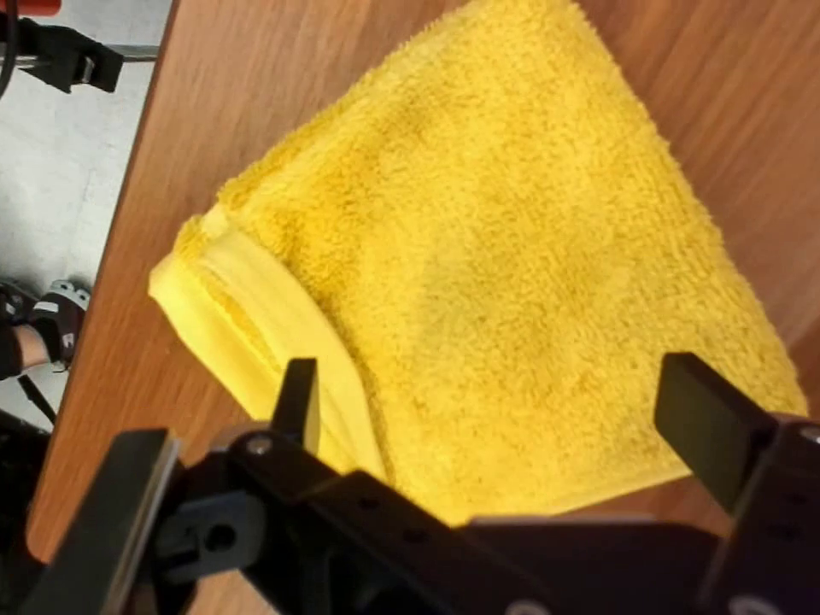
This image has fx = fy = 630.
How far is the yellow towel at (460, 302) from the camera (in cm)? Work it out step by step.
True size ≈ 17.7 cm
Endpoints: (334, 102), (589, 505)
Apparent size = √((589 − 334)² + (505 − 102)²) = 477 px
Distance = focal length × true size / apparent size = 630 × 17.7 / 477 = 23.4 cm
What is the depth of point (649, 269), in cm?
21.1
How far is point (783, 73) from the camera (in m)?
0.198
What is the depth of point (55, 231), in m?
1.202
